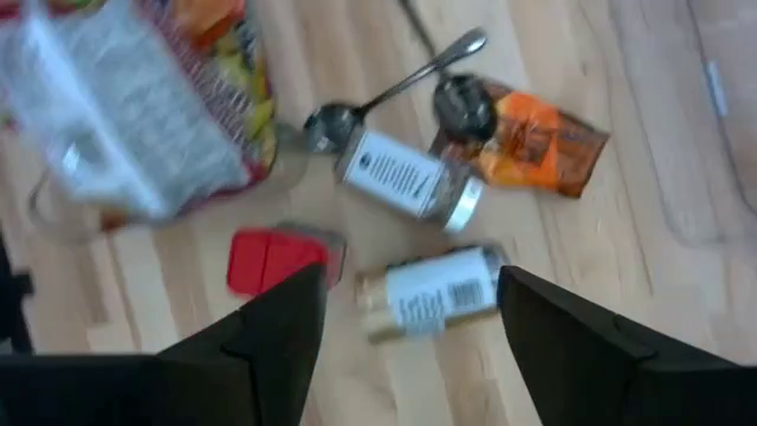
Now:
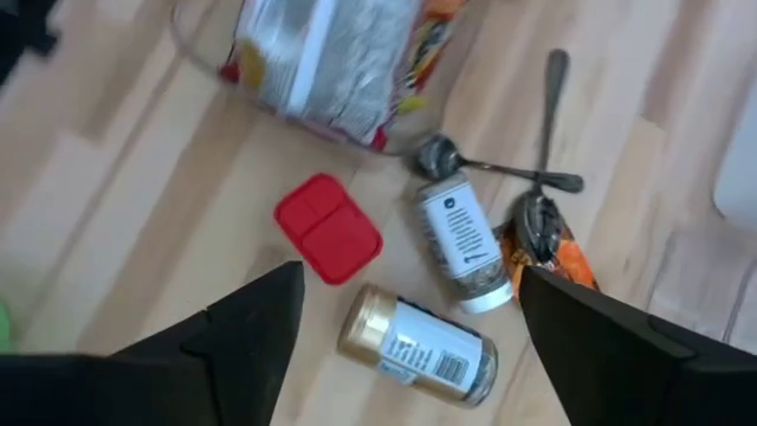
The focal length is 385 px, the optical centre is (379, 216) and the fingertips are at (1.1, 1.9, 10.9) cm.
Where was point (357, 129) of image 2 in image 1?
[225, 182]
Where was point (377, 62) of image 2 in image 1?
[180, 127]
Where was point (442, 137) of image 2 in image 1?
[321, 110]
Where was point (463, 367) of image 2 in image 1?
[476, 286]
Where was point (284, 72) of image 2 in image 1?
[130, 193]
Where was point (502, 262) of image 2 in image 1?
[449, 170]
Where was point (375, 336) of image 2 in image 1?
[384, 314]
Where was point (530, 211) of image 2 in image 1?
[446, 101]
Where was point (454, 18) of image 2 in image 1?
[245, 9]
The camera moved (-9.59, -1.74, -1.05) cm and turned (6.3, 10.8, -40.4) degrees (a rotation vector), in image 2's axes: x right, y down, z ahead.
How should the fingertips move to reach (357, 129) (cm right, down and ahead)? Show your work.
In image 1: (225, 182)
Lens distortion: small
Without the rotation = (225, 182) rotated by (-6.3, -10.8, 40.4) degrees = (194, 96)
Parallax in x = 194 - 357 = -163 px
Pixels from centre = 194 - 379 = -185 px
Depth = (focal length * move right - pixels from centre * move ahead) / parallax = (385 * (-9.59) - (-185) * (-1.05)) / (-163) = (-3692.15 - 194.25) / (-163) = -3886.4 / (-163) = 23.8 cm
Right of the camera = (x - centre x) * depth / focal length = (357 - 379) * 23.8 / 385 = -1.4 cm
Down from the camera = (y - centre y) * depth / focal length = (129 - 216) * 23.8 / 385 = -5.4 cm
Offset = (right, down, depth) - fingertips = (-1.4, -5.4, 23.8) - (1.1, 1.9, 10.9) = (-2.5, -7.3, 12.9) cm
If I closed now, would that point be between the fingertips? no
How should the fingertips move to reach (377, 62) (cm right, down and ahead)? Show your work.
In image 1: (180, 127)
Lens distortion: small
Without the rotation = (180, 127) rotated by (-6.3, -10.8, 40.4) degrees = (197, 22)
Parallax in x = 197 - 377 = -180 px
Pixels from centre = 197 - 379 = -182 px
Depth = (focal length * move right - pixels from centre * move ahead) / parallax = (385 * (-9.59) - (-182) * (-1.05)) / (-180) = (-3692.15 - 191.1) / (-180) = -3883.25 / (-180) = 21.6 cm
Right of the camera = (x - centre x) * depth / focal length = (377 - 379) * 21.6 / 385 = -0.1 cm
Down from the camera = (y - centre y) * depth / focal length = (62 - 216) * 21.6 / 385 = -8.6 cm
Offset = (right, down, depth) - fingertips = (-0.1, -8.6, 21.6) - (1.1, 1.9, 10.9) = (-1.2, -10.5, 10.7) cm
If I closed now, would that point be between the fingertips? no
